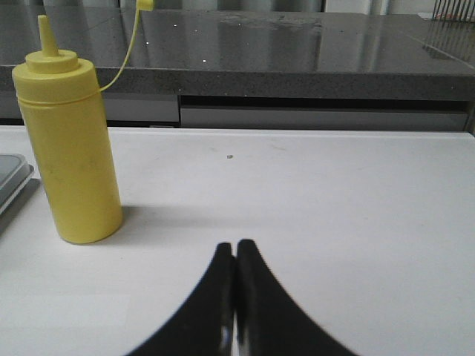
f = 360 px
left or right of the jaws: the bottle near (69, 152) Answer: Left.
Along the approach vector, what's the offset from the TCP to the bottle near (69, 152), in centimeters? Answer: About 18.3 cm.
